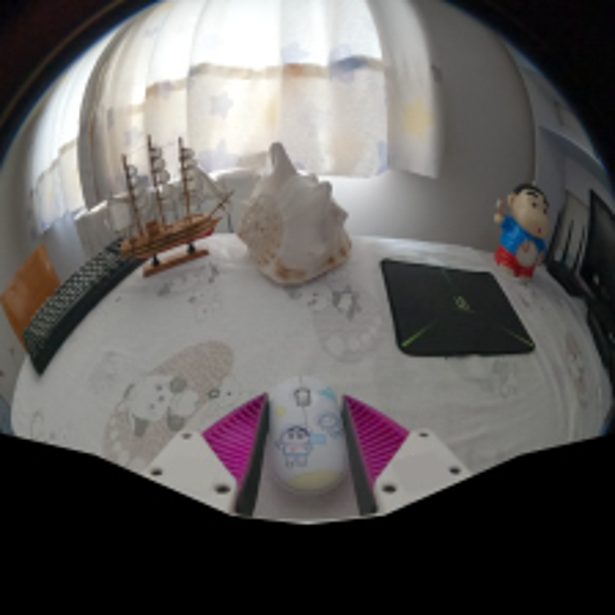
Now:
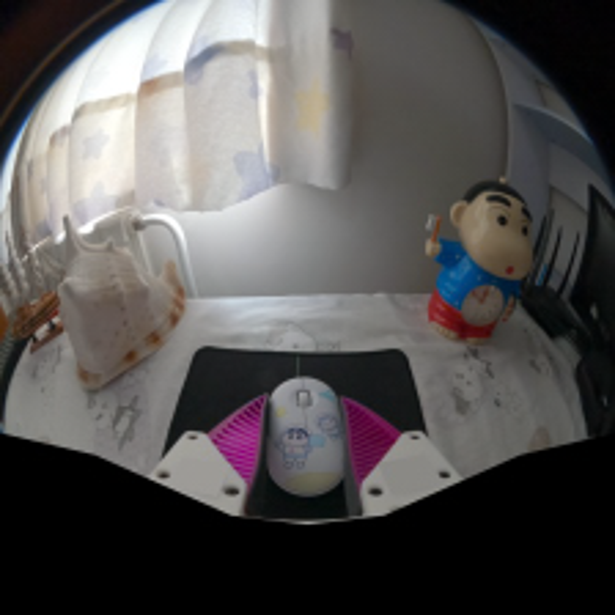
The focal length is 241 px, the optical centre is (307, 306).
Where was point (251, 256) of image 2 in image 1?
[361, 220]
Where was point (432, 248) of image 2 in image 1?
[499, 218]
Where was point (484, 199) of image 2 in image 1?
[525, 193]
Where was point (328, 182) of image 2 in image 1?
[430, 173]
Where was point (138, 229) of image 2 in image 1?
hidden
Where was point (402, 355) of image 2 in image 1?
[490, 276]
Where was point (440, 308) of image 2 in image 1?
[503, 255]
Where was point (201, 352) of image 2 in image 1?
[385, 262]
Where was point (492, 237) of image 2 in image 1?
[530, 214]
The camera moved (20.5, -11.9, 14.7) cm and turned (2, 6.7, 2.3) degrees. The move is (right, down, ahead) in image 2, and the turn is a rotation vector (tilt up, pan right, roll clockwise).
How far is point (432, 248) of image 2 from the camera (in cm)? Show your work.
Match in image 1: (499, 218)
Lens distortion: too large to triangulate
Depth by eye ≈ 27.4 cm
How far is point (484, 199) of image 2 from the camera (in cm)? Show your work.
Match in image 1: (525, 193)
Lens distortion: too large to triangulate
Depth by eye ≈ 19.5 cm
